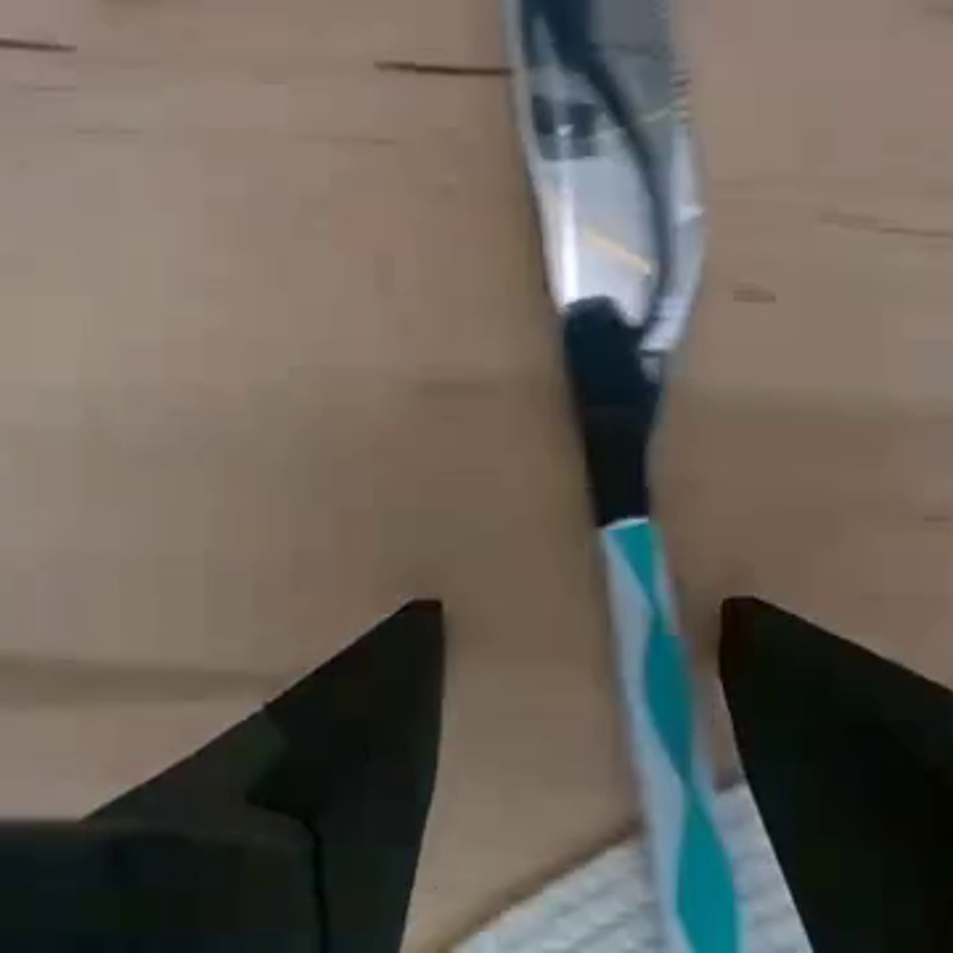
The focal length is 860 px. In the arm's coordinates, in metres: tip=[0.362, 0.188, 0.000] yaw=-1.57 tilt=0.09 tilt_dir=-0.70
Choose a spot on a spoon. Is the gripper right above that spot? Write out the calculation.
Spoon: pixel (620, 422)
Going straight down, the gripper lands at: (586, 632)
Gap right in the picture ≈ 0.003 m
Gap up in the picture ≈ 0.027 m
Picture right, in the arm's axes = (cos(yaw), sin(yaw)) = (cos(-1.57), sin(-1.57)) = (0.001, -1.000)
Picture up, in the arm's axes = (-sin(yaw), cos(yaw)) = (1.000, 0.001)
Move = gap right * picture right + gap up * picture up = 0.003 * (0.001, -1.000) + 0.027 * (1.000, 0.001) = (0.027, -0.003) m
Target = tip + move = (0.362, 0.188) + (0.027, -0.003) = (0.389, 0.185) m
Distance to move = sqrt(0.027^2 + (-0.003)^2) = 0.027 m
Lined up (within 0.02 m)? 0.027 >= 0.02, so no
